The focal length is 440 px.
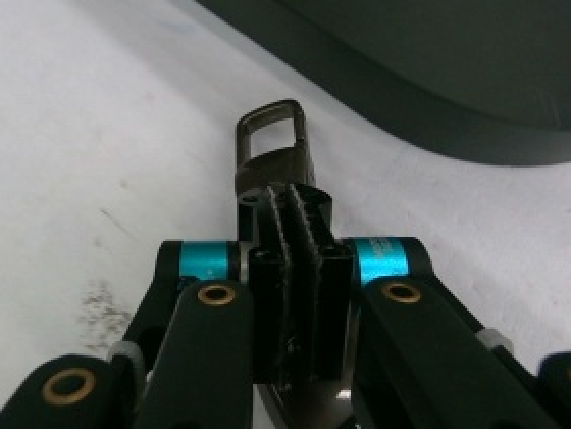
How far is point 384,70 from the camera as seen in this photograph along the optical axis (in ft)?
0.401

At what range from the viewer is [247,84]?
0.495 ft

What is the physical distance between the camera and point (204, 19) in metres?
0.156

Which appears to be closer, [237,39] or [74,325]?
[74,325]

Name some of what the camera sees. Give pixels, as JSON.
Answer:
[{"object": "carabiner clip", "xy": [270, 146]}]

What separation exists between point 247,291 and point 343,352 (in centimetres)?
2.5

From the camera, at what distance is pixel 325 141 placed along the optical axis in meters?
0.147

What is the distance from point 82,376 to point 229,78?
118mm

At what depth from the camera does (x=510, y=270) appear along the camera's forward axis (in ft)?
0.458

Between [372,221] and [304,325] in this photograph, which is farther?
[372,221]

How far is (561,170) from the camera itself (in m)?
0.148

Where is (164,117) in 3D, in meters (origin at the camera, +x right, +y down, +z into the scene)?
(-0.041, -0.033, 0.147)

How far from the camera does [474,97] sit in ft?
0.493

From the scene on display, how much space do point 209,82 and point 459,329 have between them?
11.6cm

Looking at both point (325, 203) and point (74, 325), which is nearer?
point (325, 203)

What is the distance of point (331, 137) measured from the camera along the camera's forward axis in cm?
14.8

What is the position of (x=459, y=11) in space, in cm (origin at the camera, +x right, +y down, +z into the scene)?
(5.9, -7.0, 15.8)

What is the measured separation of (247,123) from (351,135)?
0.113 ft
